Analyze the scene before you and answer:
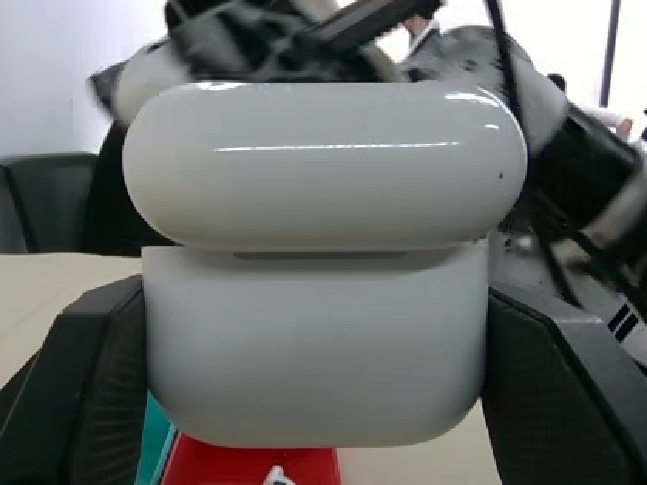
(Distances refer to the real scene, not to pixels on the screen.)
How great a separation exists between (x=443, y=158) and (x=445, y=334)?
2.4cm

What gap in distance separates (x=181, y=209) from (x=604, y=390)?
0.174 feet

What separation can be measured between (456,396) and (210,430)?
3.6cm

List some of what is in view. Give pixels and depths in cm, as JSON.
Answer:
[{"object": "white case", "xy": [317, 272], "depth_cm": 8.5}]

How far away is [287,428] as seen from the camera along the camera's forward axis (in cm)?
8.7

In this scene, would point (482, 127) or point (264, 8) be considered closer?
point (482, 127)

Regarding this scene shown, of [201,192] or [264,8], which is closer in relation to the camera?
[201,192]

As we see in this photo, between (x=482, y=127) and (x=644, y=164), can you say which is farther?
(x=644, y=164)

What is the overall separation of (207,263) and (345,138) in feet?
0.085

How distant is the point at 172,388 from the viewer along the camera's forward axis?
0.283ft

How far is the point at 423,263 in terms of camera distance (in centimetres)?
8.6

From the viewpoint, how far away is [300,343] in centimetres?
8.4

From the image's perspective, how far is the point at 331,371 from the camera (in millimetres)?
85

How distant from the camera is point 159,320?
0.284ft

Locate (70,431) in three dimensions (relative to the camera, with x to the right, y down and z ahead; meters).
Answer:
(-0.026, 0.020, 0.060)

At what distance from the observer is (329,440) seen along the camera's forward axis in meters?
0.088

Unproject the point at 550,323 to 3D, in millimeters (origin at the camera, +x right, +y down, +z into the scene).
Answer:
(28, 10, 78)

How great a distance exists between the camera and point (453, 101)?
0.082m
